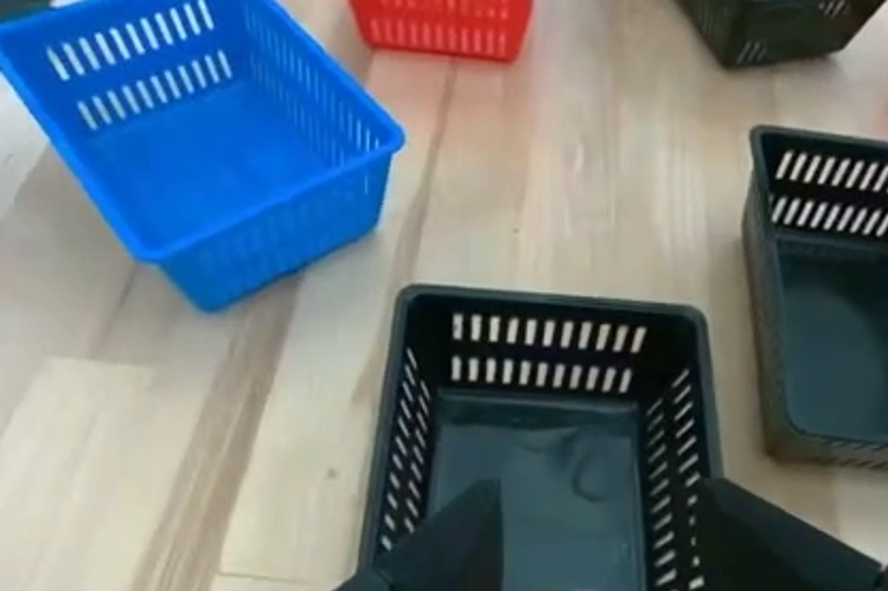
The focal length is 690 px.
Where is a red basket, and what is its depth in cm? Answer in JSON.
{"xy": [470, 30], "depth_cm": 37.0}
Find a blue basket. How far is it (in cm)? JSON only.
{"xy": [223, 139], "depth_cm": 33.9}
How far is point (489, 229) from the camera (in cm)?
33.0
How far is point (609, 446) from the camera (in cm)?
28.0
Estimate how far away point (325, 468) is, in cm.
26.3
